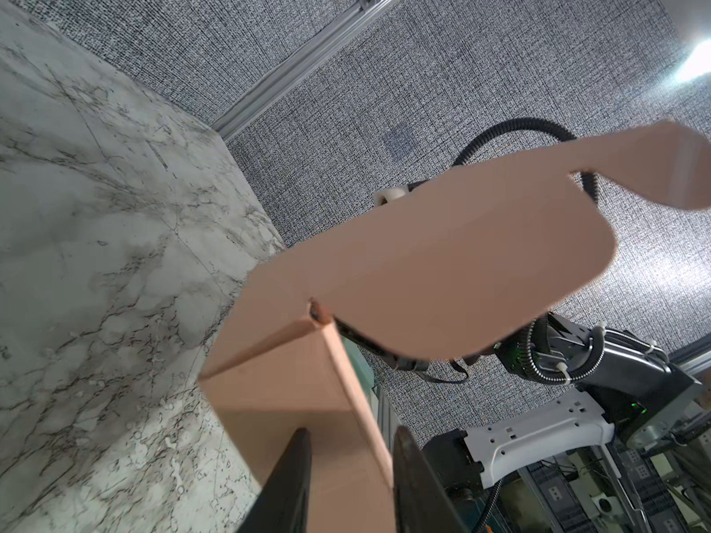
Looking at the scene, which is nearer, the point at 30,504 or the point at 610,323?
the point at 30,504

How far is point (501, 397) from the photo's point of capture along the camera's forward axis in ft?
2.461

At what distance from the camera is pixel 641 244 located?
685 mm

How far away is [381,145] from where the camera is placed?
727mm

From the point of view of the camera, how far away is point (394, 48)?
27.68 inches

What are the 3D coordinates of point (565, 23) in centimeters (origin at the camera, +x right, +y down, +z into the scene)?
(45.3, -49.4, 66.7)

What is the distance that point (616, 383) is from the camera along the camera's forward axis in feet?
1.259

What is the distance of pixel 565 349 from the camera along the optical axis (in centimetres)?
32.8

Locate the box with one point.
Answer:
(441,259)

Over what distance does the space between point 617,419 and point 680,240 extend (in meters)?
0.520

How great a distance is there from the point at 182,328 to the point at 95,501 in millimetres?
137

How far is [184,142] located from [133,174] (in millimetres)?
195

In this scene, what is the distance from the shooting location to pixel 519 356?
293mm

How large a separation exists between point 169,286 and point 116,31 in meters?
0.408

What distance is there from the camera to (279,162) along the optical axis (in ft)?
2.456

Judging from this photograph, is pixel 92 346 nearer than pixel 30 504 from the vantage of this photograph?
No

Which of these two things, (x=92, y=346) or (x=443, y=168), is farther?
(x=443, y=168)

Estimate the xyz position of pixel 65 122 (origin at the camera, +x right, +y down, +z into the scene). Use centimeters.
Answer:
(-27.8, -12.9, 28.0)
